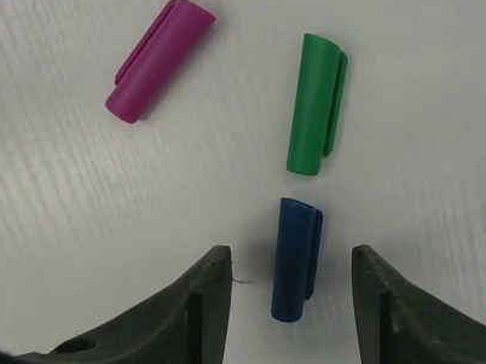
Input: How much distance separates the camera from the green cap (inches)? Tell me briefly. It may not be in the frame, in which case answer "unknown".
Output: Estimated at 5.6 inches.
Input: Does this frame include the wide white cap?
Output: no
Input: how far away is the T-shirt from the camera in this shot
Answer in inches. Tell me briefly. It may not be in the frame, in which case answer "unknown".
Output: unknown
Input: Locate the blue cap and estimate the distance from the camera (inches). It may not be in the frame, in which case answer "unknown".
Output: <295, 258>, 6.1 inches
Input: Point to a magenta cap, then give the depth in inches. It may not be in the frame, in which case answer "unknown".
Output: <160, 59>, 5.5 inches
